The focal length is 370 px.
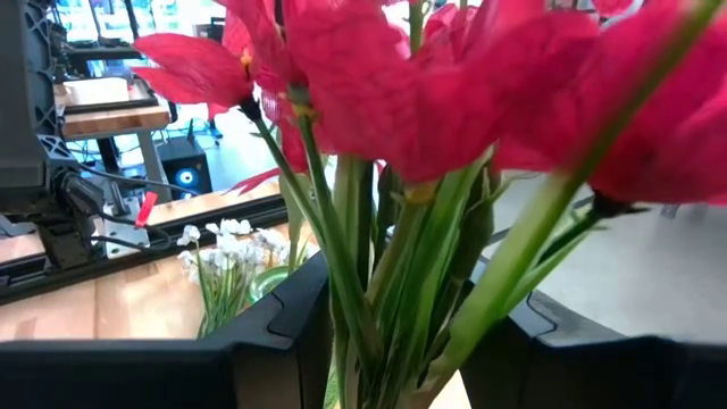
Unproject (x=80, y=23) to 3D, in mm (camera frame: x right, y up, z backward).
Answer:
(-2086, 1320, -2710)

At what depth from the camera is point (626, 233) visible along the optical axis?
2.219m

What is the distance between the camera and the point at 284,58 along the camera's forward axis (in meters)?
0.068

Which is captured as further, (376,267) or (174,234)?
(174,234)

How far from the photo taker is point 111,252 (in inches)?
19.26

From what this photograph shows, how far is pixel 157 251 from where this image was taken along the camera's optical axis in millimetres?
503

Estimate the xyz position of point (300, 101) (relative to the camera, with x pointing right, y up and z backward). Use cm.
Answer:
(-1.1, 1.9, -6.9)

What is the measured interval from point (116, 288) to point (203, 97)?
48.0 cm

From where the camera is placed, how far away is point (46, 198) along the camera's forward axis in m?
0.405

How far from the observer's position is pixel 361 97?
0.211ft

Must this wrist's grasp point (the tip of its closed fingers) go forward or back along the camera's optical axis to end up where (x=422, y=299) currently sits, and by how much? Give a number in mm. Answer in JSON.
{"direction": "back", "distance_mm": 33}

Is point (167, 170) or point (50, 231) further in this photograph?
point (167, 170)

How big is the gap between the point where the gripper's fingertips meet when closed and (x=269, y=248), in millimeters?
391

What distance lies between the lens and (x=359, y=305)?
0.256ft

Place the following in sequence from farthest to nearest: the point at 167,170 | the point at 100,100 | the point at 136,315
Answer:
the point at 167,170, the point at 100,100, the point at 136,315

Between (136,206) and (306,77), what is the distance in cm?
64.4

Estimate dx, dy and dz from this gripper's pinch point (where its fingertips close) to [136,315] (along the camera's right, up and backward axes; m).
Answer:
(-0.264, -0.110, -0.305)

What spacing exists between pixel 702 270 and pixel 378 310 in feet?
8.309

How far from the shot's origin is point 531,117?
0.061 metres

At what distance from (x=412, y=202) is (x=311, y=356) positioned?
0.033 meters

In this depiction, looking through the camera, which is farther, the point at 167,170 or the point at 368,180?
the point at 167,170

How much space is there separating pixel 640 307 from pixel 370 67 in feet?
6.849

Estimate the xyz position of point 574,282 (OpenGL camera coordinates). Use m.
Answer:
(1.054, -0.400, -1.820)

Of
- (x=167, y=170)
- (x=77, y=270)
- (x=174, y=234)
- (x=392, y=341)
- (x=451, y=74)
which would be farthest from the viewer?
(x=167, y=170)

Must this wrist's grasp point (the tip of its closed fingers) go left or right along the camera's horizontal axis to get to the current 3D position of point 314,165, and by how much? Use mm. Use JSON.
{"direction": "left", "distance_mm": 20}

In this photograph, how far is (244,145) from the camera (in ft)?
12.125

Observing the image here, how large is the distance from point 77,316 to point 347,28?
49.9 cm
